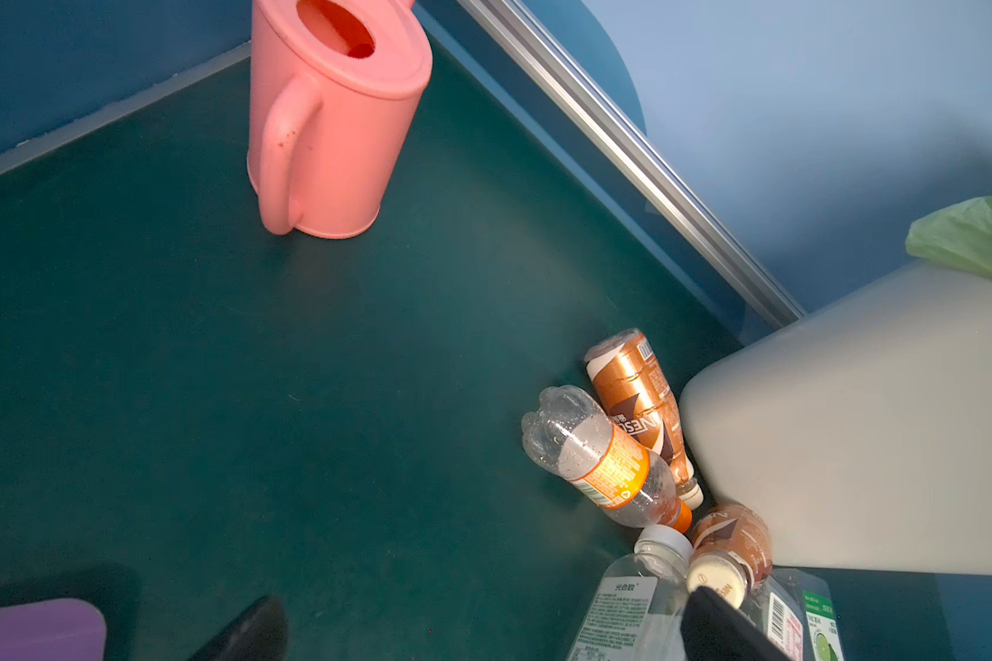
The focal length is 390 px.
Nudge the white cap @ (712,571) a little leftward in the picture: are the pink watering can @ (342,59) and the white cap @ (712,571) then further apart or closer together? closer together
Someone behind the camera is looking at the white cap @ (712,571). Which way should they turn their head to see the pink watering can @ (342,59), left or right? left
